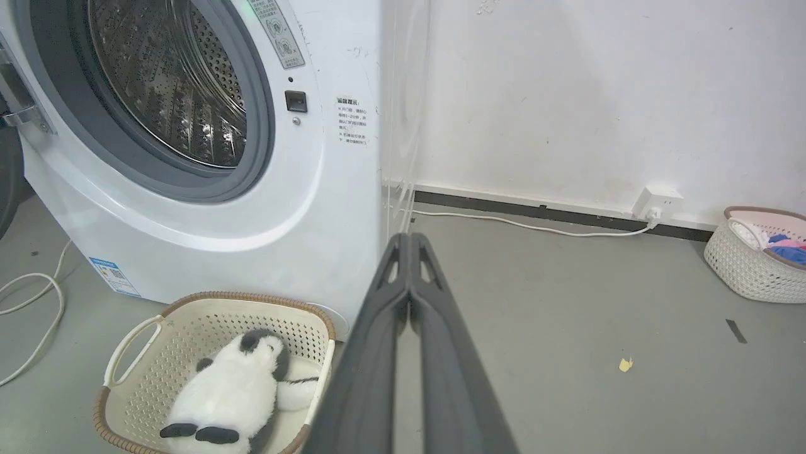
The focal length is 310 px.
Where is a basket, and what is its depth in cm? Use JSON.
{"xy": [211, 316], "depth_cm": 54.0}
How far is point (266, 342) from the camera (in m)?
0.520
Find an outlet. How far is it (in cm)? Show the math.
Pixel: (658, 197)
Edge pixels: (636, 201), (681, 206)
Span in pixels = sqrt((681 - 636)**2 + (206 - 201)**2) = 45 px
True span ~ 11.8 cm
Depth = focal length * true span / span in pixels = 310 * 11.8 / 45 = 81.3 cm
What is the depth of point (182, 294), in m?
0.598
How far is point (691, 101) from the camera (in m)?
0.699
